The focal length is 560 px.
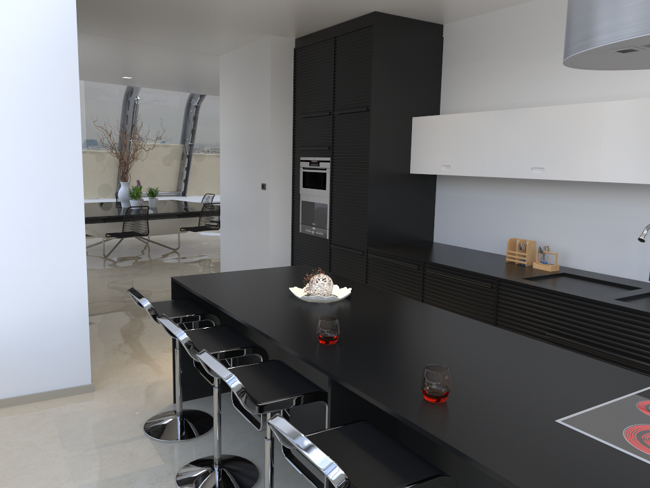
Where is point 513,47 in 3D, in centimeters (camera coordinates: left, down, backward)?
(-155, -160, -461)

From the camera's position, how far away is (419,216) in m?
5.41

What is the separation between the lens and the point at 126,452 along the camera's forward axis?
312 centimetres

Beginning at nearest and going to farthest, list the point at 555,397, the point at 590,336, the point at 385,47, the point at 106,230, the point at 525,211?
the point at 555,397 < the point at 590,336 < the point at 525,211 < the point at 385,47 < the point at 106,230

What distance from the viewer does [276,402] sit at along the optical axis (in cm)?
206

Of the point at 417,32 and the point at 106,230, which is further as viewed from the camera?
the point at 106,230

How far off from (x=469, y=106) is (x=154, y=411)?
143 inches

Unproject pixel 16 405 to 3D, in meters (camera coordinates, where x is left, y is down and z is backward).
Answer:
(2.01, 1.05, -3.66)

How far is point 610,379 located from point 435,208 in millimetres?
3559

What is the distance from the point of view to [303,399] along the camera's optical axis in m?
2.12

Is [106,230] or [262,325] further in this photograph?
[106,230]

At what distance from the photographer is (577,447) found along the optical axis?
154 cm

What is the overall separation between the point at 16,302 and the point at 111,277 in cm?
413

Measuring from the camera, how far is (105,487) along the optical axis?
9.11ft

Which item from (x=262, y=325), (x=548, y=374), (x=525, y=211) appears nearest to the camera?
(x=548, y=374)

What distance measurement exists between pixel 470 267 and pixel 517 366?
2115 millimetres

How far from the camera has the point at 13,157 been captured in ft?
11.4

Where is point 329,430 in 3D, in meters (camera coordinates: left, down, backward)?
(-0.02, 0.61, -1.85)

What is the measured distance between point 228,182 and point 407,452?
5768 mm

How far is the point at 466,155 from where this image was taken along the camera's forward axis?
466 cm

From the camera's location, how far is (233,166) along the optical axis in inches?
273

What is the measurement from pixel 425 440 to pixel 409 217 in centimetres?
341
